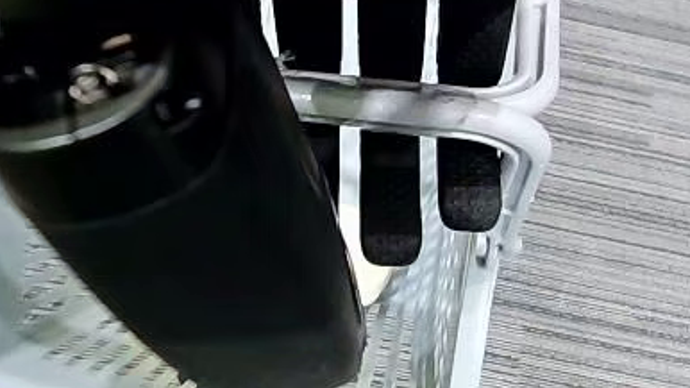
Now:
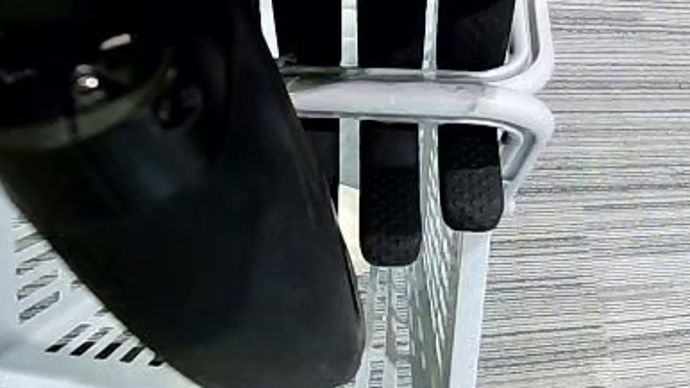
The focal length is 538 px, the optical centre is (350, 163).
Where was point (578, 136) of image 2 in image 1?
[540, 251]
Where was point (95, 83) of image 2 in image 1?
on the gripper
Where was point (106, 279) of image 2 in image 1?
on the gripper
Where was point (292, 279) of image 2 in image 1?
on the gripper
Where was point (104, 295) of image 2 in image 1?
on the gripper
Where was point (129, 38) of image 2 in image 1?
on the gripper
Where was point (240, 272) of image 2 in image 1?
on the gripper
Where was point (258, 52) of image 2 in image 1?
on the gripper
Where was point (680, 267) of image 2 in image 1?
out of view
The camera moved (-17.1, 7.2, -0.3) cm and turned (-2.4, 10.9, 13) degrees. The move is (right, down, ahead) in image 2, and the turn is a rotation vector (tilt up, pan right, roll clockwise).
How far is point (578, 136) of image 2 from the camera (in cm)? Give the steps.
Same point in image 1: (540, 251)
Lens distortion: small
Without the rotation = (540, 251) rotated by (2.4, -10.9, -13) degrees = (443, 193)
Disparity in x = 443 - 578 = -135 px
Pixels from centre = 443 - 350 = 93 px
Depth = (focal length * move right - pixels from centre * move ahead) / disparity = (538 * (-17.1) - 93 * (-0.3)) / (-135) = (-9199.8 - (-27.9)) / (-135) = -9171.9 / (-135) = 67.9 cm
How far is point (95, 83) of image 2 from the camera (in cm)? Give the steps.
Same point in image 1: it moves with the camera, so can't triangulate
Depth ≈ 5.2 cm
